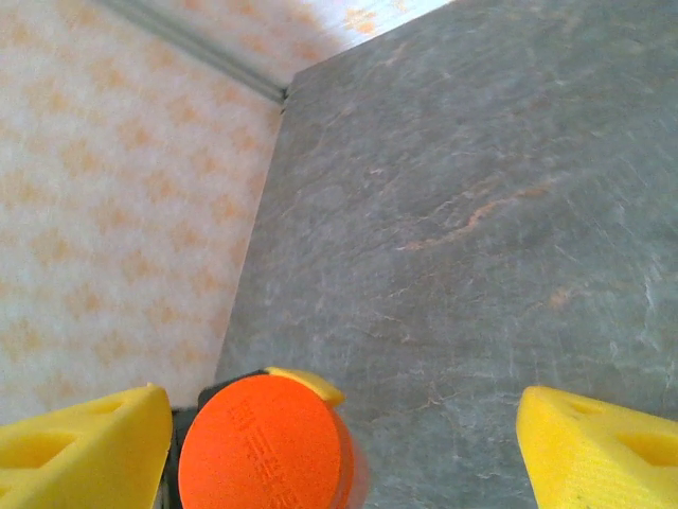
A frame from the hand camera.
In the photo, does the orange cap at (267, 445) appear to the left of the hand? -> Yep
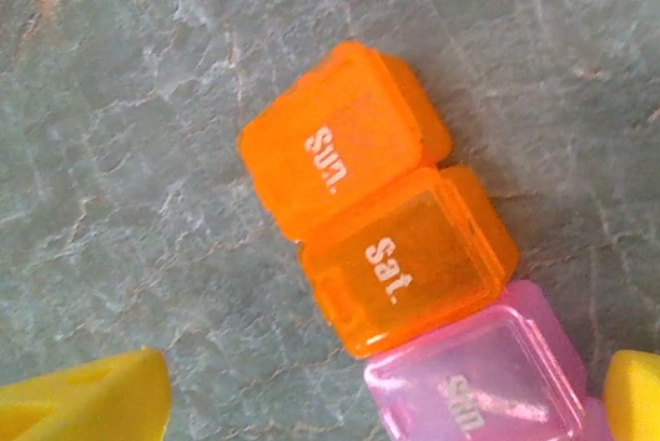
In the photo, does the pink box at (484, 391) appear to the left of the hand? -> Nope
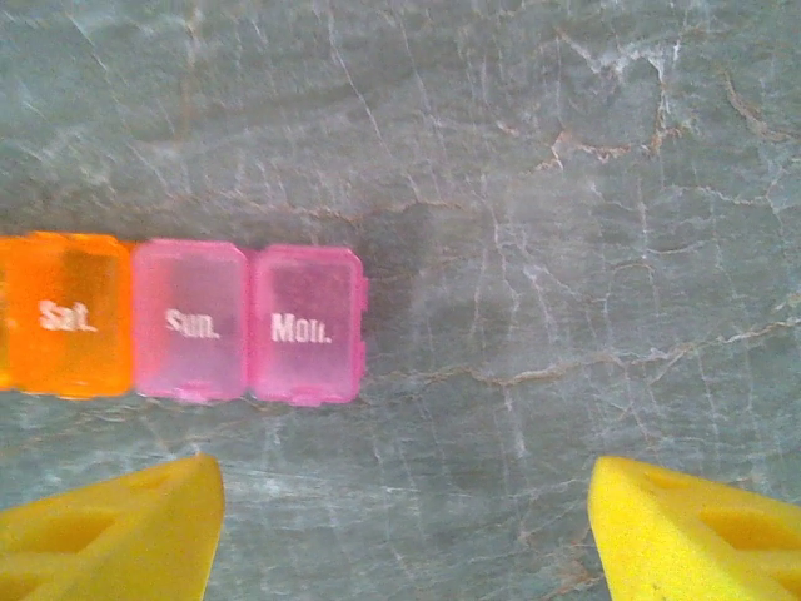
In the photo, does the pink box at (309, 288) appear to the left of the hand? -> Yep
